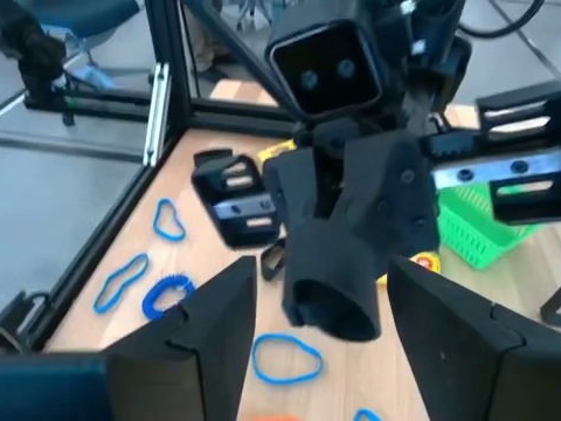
Could you estimate how far pixel <243, 333> is from the camera in inches? Roughly is fine. Answer in JSON.
Answer:
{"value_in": 3}
how far apart pixel <196, 255> and pixel <19, 215>
(in inches) Roughly is fine. Answer in JSON.
Answer:
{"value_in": 61}
Is pixel <156, 361> farther from the camera than pixel <387, 101>? Answer in JSON.
Answer:
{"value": false}
What's the camera depth reading for pixel <19, 215> in inches? Roughly is fine. Answer in JSON.
Answer:
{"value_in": 64}
distance camera pixel <299, 198>
(in inches) Roughly is fine. Answer in JSON.
Answer:
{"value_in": 7}
distance pixel <156, 361> and pixel <544, 144>
(in inches) Roughly is fine. Answer in JSON.
Answer:
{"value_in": 6}
